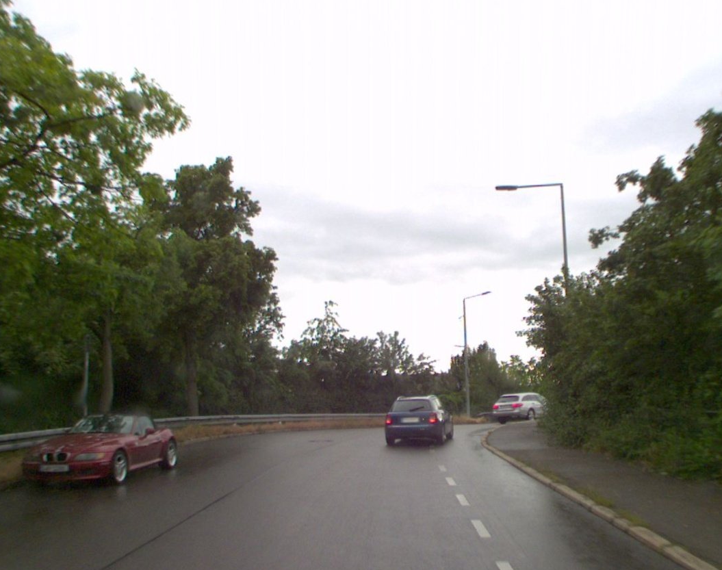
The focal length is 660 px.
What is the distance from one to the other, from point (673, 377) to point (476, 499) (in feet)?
19.2

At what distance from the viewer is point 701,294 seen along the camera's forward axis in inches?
460

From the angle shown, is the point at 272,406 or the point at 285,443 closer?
the point at 285,443

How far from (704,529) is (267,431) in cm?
2278

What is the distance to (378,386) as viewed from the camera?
41795 mm

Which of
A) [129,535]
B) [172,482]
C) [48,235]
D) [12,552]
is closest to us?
[12,552]

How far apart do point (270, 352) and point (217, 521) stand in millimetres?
31688

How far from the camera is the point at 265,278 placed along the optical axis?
85.1 feet

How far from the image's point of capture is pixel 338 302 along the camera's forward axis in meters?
40.2

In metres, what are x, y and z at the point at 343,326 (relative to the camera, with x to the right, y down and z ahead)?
(-1.11, 2.56, 40.10)

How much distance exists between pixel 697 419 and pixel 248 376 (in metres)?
25.2

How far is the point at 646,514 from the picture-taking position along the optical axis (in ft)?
22.9

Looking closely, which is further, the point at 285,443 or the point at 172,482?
the point at 285,443

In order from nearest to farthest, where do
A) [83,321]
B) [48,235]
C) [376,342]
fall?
[48,235], [83,321], [376,342]

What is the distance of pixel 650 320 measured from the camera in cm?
1294

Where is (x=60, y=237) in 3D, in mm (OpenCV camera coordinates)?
(-6380, -918, 14585)

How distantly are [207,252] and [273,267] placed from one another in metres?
3.55

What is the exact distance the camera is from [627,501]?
7.91m

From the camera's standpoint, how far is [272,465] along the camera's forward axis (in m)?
13.9

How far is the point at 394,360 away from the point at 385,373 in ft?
4.67

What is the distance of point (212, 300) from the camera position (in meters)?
22.0

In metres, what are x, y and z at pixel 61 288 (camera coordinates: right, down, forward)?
(-6.34, 0.13, 14.37)

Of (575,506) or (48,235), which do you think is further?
(48,235)
